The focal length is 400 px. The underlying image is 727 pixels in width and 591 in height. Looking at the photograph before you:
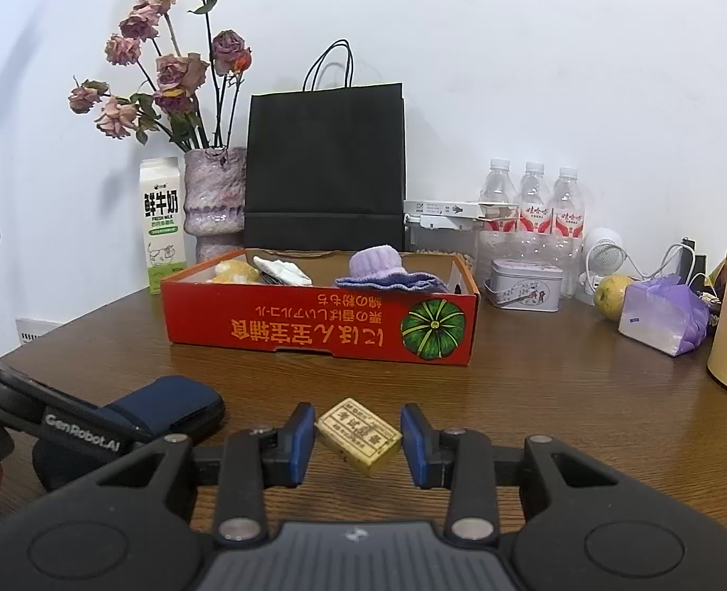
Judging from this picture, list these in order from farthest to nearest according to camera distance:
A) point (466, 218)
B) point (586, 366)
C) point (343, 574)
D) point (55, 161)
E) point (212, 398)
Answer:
point (55, 161) > point (466, 218) > point (586, 366) > point (212, 398) > point (343, 574)

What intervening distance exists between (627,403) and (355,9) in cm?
74.0

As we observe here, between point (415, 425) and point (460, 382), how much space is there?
0.232 meters

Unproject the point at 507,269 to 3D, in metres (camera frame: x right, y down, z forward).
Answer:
(0.205, -0.038, 0.541)

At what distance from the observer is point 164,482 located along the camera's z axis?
0.064 m

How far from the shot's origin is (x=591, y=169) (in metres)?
0.600

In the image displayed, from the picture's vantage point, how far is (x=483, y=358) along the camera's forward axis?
380mm

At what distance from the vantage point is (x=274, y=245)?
0.615 m

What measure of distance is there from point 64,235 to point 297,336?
0.873 metres

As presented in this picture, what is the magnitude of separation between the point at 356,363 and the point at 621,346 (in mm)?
327

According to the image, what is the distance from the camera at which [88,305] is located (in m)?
0.859

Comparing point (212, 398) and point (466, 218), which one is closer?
point (212, 398)

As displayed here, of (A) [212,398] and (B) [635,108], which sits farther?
(B) [635,108]

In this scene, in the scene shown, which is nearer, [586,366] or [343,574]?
[343,574]

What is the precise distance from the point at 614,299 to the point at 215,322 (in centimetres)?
51.1

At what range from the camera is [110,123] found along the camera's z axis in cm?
48.6

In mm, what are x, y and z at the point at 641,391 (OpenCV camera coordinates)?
(264, 87, 300)

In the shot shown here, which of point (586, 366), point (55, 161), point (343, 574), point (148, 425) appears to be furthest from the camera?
point (55, 161)

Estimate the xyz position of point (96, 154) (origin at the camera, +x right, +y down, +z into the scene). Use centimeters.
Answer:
(-63.4, -35.0, 74.9)

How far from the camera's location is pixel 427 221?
1.843 feet

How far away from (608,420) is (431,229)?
0.381 m

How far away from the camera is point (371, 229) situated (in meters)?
0.580

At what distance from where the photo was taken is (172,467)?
0.071 meters
